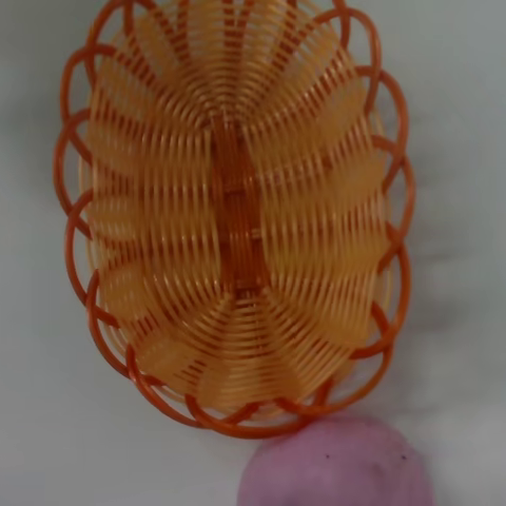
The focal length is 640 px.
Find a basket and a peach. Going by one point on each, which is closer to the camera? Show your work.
Basket: pixel (232, 211), depth ≈ 25.5 cm
Peach: pixel (337, 464), depth ≈ 19.3 cm
Depths: 19.3 < 25.5
Closer to the camera: peach
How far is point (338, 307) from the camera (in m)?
0.230
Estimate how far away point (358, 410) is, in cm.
24.1
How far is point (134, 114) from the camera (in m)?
0.254
